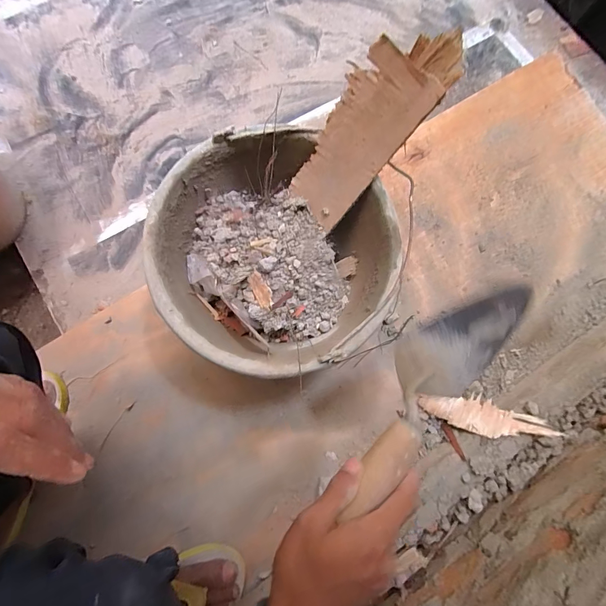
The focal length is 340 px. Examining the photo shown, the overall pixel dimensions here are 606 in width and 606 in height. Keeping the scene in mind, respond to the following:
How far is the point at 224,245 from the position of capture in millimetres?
400

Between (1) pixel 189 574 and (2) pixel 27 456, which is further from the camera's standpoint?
(1) pixel 189 574

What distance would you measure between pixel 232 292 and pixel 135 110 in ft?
1.526

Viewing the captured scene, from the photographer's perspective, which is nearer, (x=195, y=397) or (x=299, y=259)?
(x=299, y=259)

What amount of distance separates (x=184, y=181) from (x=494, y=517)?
1.829ft

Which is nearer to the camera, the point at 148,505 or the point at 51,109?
the point at 148,505

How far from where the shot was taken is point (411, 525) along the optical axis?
0.438 metres

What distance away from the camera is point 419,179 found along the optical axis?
0.561 metres

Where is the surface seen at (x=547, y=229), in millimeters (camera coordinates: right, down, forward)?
(407, -123, 573)

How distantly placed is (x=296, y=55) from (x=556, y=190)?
1.739 ft

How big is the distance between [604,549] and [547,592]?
0.063 meters

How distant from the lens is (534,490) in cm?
44.1

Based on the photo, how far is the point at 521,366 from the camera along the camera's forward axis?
0.527 metres

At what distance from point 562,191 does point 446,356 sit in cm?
48.4

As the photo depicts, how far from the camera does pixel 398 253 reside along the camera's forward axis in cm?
36.5

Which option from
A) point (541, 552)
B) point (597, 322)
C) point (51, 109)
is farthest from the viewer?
point (51, 109)

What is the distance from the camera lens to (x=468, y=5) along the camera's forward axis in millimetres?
704

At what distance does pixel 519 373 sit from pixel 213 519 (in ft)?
1.608

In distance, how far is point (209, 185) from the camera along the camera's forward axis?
0.404 meters

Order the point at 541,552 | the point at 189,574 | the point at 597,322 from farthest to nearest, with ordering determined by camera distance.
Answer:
1. the point at 597,322
2. the point at 189,574
3. the point at 541,552

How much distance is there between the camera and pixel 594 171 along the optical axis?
588 millimetres

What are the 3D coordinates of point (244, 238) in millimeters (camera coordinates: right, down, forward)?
(-69, -76, 403)

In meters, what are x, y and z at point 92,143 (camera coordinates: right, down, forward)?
(-0.365, -0.278, 0.596)
